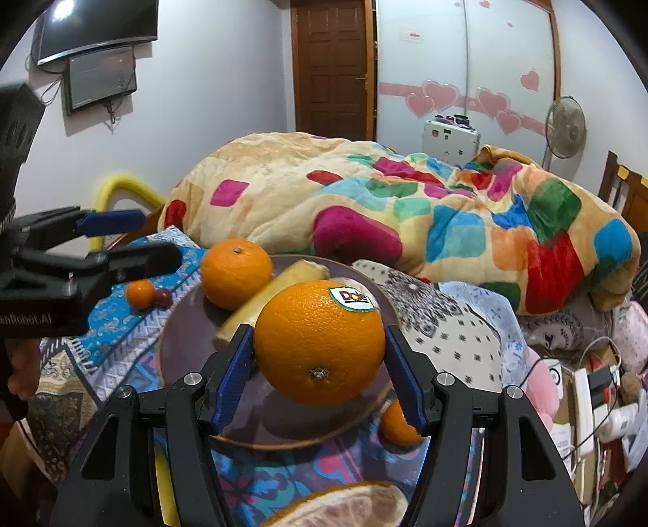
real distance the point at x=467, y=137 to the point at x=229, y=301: 159.6 centimetres
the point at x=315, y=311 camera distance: 9.6 centimetres
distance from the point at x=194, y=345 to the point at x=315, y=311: 14.3 centimetres
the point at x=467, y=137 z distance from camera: 115.5 centimetres
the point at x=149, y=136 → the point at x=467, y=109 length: 210.0 centimetres
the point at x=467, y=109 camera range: 129.6 centimetres
